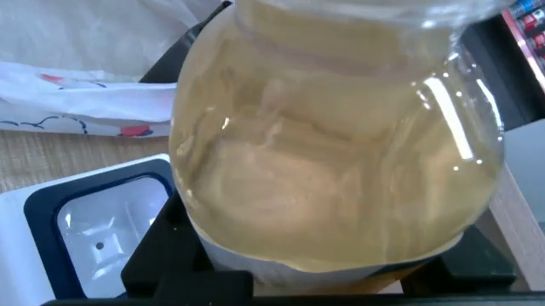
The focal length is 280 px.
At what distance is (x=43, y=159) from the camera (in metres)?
0.222

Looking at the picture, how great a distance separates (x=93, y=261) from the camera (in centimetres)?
17.7

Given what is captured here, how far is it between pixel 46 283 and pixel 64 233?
0.028 metres

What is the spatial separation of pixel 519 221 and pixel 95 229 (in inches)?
12.18

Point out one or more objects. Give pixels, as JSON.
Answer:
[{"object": "bottle", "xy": [341, 161]}]

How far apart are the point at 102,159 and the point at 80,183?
0.077m

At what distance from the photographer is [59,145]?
0.234 metres

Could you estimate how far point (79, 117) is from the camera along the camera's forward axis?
0.222 m

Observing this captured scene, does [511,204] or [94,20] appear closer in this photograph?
[511,204]

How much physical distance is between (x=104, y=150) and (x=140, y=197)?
0.277 feet

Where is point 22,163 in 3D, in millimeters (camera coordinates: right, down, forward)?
(-190, 9, 210)

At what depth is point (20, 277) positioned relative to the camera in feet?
0.485

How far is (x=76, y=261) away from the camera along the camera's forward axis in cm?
17.0

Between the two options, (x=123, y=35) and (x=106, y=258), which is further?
(x=123, y=35)

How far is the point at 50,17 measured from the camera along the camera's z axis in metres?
0.262

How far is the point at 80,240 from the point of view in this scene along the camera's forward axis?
0.577 feet

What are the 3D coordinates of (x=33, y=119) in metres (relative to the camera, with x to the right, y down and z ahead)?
(-0.178, -0.024, 0.207)

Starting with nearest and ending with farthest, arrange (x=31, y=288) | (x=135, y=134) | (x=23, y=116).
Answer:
1. (x=31, y=288)
2. (x=23, y=116)
3. (x=135, y=134)
